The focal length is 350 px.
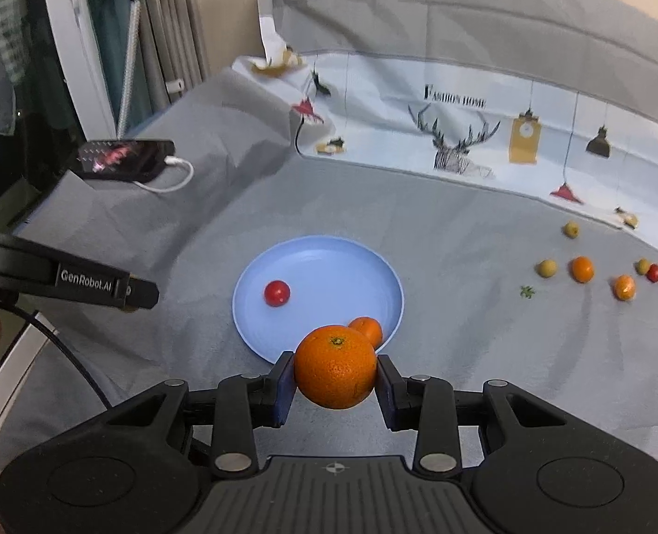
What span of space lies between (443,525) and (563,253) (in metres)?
0.55

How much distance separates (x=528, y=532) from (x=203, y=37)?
48.94 inches

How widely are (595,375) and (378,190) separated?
1.442 feet

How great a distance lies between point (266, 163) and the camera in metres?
0.56

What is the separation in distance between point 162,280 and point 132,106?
642 millimetres

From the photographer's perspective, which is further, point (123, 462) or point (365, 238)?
point (365, 238)

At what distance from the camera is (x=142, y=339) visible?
0.36 meters

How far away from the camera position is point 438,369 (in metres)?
0.35

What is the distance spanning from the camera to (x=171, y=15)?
722mm

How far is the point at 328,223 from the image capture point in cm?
51.7

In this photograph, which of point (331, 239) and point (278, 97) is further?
point (278, 97)

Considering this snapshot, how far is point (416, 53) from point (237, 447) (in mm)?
710

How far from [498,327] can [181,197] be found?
41.9 centimetres

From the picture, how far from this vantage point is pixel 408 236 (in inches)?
19.62

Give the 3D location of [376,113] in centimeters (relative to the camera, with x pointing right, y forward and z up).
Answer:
(9.7, 66.8, 31.8)

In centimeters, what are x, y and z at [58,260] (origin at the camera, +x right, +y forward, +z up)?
(-11.9, 11.9, 0.4)

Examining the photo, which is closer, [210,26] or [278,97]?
[278,97]

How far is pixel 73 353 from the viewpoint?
0.968 feet

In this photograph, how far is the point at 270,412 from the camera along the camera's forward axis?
91mm

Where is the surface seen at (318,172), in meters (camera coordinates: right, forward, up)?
(-0.019, 0.618, 0.173)

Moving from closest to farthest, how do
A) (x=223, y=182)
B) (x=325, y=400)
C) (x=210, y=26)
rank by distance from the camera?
(x=325, y=400) → (x=223, y=182) → (x=210, y=26)

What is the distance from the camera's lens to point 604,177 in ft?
1.77

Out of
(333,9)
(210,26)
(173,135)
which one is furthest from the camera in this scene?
(210,26)
